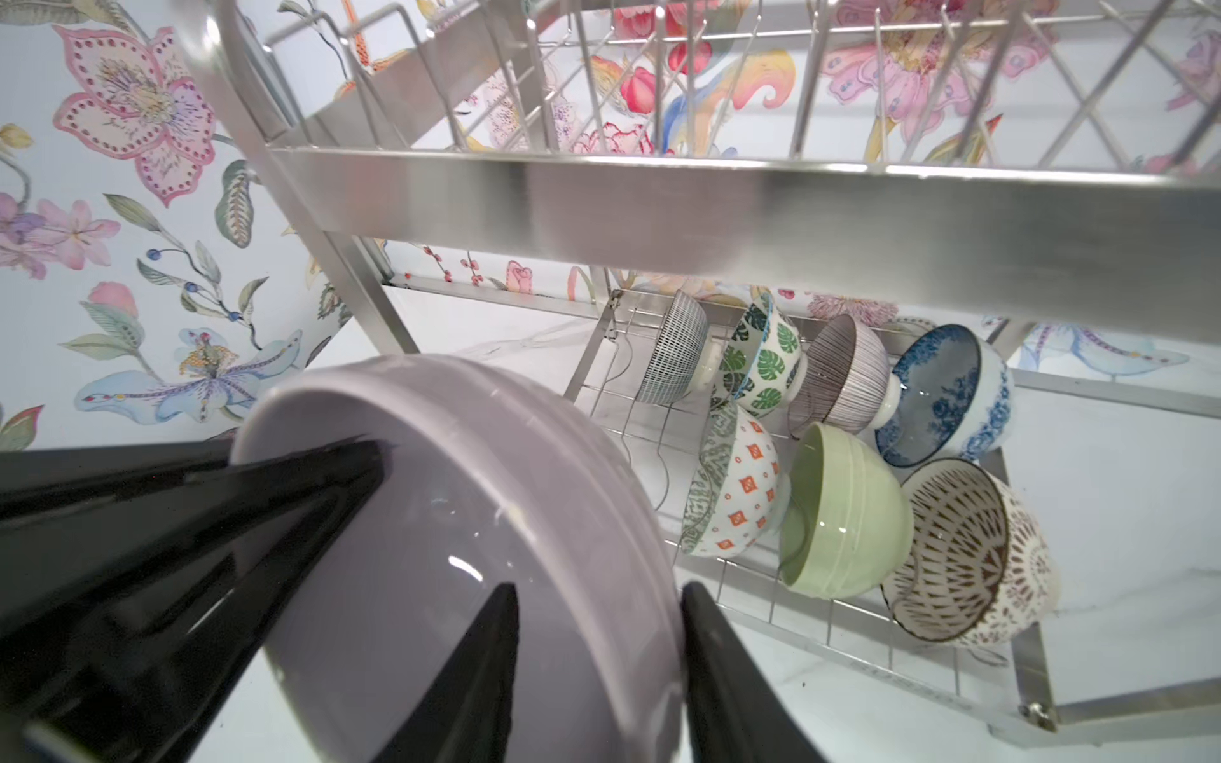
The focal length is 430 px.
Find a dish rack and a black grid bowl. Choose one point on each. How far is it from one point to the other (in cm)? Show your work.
Dish rack: pixel (727, 219), depth ≈ 9.8 cm
Black grid bowl: pixel (675, 350), depth ≈ 37.7 cm
Gap in the image plane ≈ 4.6 cm
Depth gap = 37.7 - 9.8 = 27.9 cm
Straight-line distance = √(gap in the image plane² + depth gap²) = √(4.6² + 27.9²) = 28.3 cm
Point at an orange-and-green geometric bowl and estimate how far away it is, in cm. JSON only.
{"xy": [736, 489], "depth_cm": 28.0}
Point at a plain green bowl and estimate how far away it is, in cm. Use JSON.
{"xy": [853, 514], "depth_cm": 25.6}
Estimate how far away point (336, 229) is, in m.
0.157
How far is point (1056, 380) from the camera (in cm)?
45.4
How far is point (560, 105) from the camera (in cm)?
45.9
